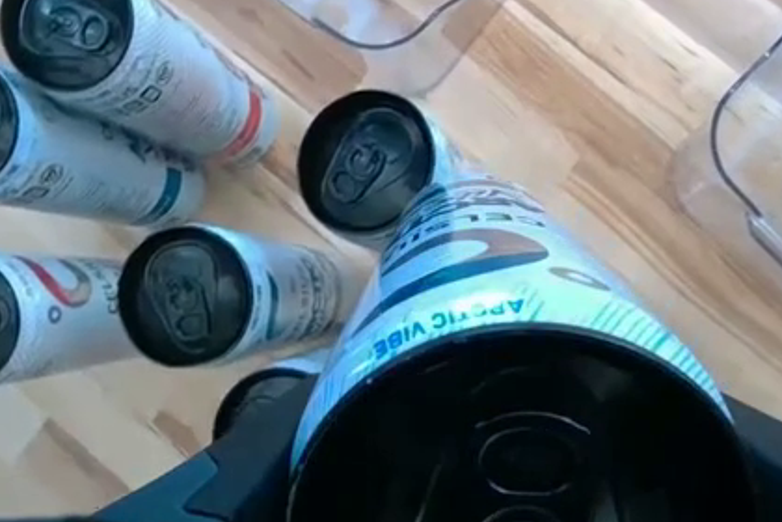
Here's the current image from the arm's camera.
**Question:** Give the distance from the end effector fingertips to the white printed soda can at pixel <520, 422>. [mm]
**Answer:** 41 millimetres

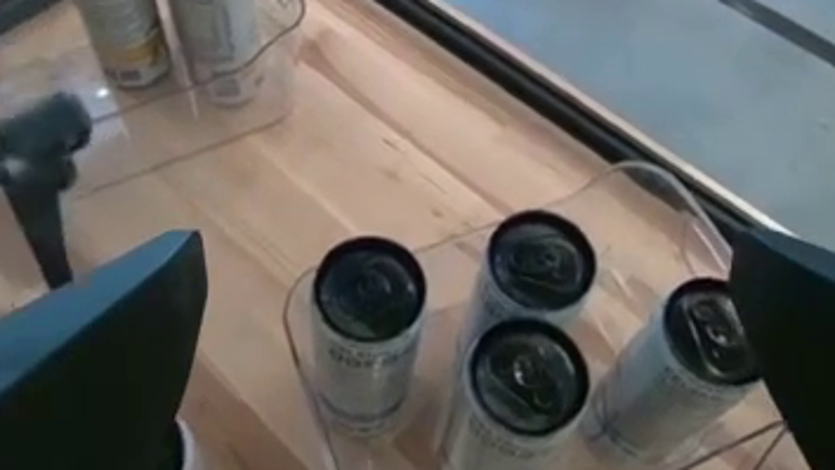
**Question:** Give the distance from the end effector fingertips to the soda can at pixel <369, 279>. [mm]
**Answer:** 261 millimetres

